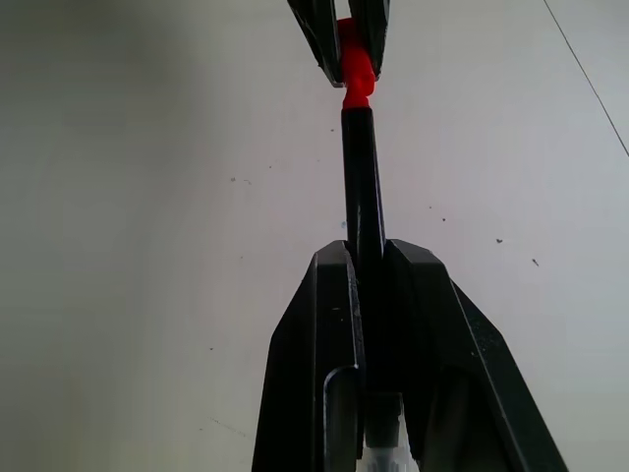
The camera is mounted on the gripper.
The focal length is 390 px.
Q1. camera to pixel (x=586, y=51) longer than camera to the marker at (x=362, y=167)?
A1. Yes.

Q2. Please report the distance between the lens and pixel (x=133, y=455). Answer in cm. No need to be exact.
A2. 12

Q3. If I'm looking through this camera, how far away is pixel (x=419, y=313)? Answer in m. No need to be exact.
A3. 0.07

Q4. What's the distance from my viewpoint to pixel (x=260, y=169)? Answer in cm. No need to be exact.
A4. 19

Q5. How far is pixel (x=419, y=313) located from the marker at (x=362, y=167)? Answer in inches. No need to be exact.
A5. 2

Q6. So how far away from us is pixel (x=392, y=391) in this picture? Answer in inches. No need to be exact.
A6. 3

